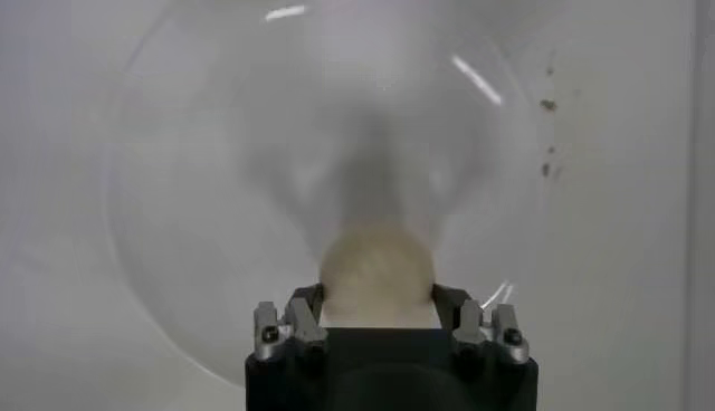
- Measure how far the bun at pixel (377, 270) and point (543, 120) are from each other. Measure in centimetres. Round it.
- ~20 centimetres.
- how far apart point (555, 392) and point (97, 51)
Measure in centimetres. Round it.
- ~46 centimetres.
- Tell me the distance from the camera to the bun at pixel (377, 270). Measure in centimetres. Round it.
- ~24 centimetres.
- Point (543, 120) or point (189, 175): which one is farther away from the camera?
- Point (543, 120).
